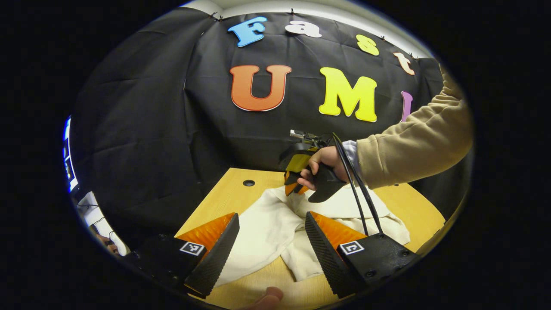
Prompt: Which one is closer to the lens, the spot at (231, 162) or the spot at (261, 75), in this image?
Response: spot at (261, 75)

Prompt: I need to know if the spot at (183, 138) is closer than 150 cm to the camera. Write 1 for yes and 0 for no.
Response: 1

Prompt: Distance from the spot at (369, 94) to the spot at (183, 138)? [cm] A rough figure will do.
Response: 104

